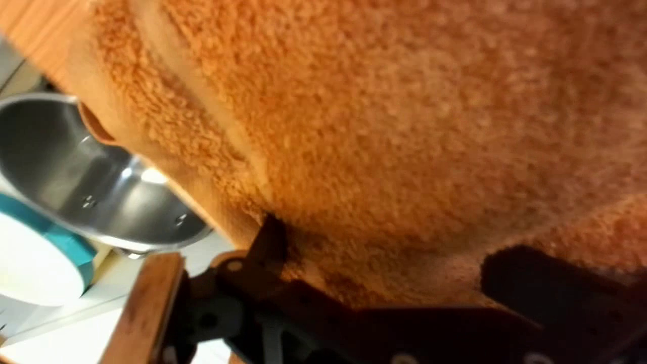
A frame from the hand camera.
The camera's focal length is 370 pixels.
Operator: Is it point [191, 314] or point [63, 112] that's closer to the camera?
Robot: Point [191, 314] is closest.
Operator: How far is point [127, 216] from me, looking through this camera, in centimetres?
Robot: Looks like 26.4 cm.
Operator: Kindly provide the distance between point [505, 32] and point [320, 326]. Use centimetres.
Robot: About 8.3 cm apart.
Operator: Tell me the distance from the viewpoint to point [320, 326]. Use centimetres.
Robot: That's 8.1 cm.
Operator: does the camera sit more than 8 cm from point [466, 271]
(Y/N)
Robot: Y
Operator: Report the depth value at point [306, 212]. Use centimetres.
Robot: 13.2 cm or so.
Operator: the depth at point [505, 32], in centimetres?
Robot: 9.2 cm or so.
